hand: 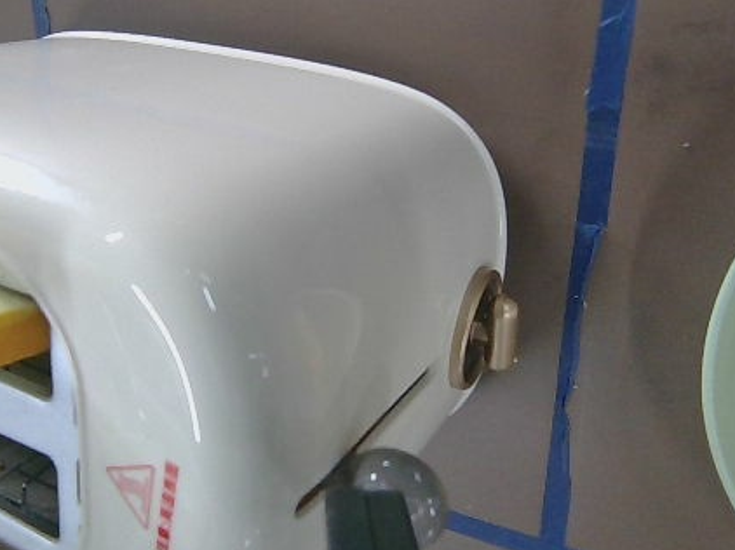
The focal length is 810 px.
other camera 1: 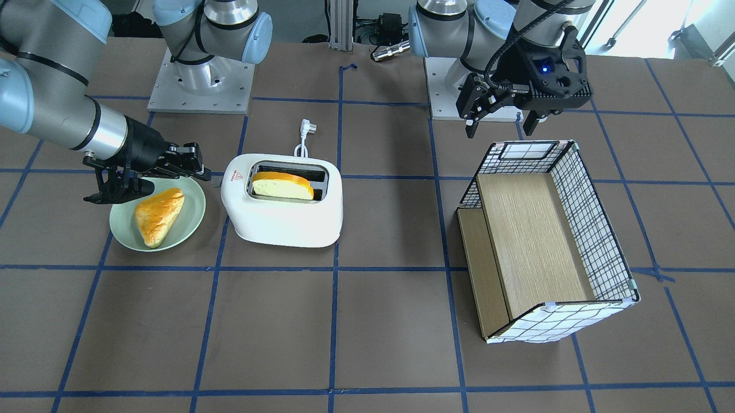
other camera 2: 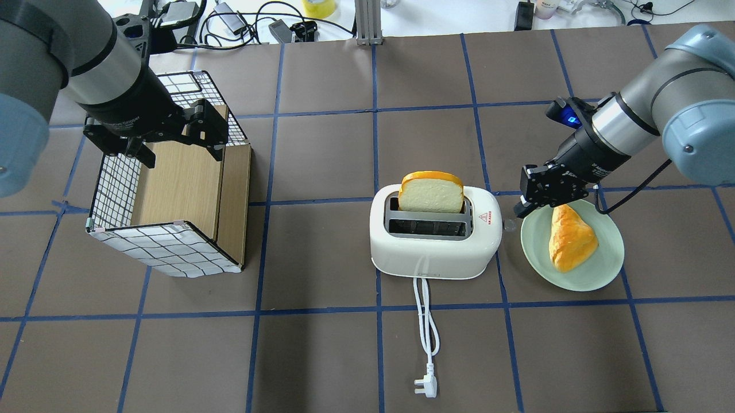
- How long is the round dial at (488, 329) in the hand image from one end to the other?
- Best guess, 36 millimeters.
